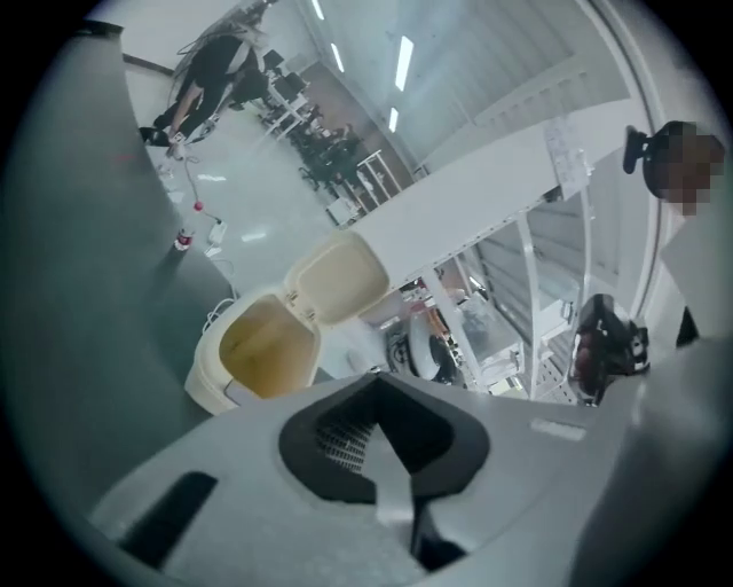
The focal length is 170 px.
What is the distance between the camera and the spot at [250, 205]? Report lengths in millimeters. 1477
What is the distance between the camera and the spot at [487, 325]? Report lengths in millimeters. 1079
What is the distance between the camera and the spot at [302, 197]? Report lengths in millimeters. 2677
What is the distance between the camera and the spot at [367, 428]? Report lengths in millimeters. 93
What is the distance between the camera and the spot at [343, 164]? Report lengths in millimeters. 3881
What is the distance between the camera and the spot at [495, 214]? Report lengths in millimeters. 427
